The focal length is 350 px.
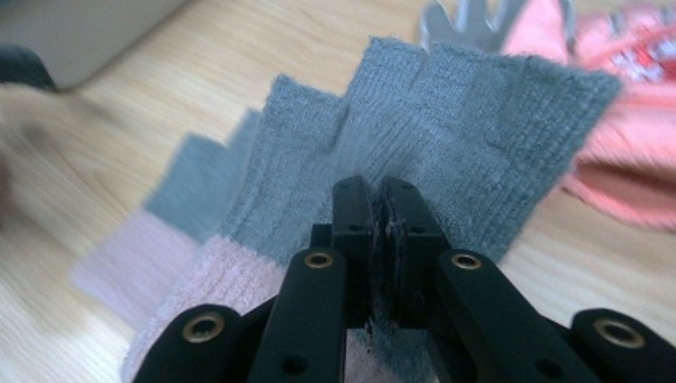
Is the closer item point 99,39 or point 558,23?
point 558,23

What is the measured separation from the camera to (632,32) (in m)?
0.23

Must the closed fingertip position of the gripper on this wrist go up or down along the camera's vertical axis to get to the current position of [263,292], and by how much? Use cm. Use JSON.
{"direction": "down", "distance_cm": 3.6}

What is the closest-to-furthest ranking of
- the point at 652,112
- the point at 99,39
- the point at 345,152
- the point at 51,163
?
the point at 345,152 < the point at 652,112 < the point at 51,163 < the point at 99,39

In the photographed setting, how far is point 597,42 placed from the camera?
24.1 centimetres

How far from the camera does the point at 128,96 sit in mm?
280

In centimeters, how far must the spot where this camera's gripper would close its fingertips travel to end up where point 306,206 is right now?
4.4

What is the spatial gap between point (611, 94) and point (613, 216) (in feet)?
0.51

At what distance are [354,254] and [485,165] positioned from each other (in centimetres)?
5.8

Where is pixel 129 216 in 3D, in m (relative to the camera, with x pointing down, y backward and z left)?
(0.016, -0.225, 0.135)

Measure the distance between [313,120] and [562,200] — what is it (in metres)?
0.17

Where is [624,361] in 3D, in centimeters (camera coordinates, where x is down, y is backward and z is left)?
(2.4, -4.9, -4.1)

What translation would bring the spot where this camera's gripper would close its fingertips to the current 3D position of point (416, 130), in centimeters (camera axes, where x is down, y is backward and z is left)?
(-3.0, -2.2, -2.2)

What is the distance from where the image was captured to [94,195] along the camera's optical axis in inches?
9.22

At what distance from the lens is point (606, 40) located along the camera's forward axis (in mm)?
238

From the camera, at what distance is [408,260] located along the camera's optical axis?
0.07 m

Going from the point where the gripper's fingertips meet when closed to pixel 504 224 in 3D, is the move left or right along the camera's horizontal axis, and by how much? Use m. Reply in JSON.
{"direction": "right", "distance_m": 0.042}

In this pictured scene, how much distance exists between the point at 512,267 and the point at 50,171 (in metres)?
0.32

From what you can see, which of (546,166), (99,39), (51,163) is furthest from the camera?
(99,39)

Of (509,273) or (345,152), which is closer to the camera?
(345,152)

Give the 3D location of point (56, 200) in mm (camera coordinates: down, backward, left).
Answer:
(6, -234, 191)

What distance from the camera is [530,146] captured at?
97 millimetres

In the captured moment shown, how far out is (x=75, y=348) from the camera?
18.6 centimetres

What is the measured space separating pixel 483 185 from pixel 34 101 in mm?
350

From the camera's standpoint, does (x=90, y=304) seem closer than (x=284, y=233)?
No

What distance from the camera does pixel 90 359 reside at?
7.18 inches

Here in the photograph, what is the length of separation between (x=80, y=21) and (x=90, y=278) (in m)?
0.20
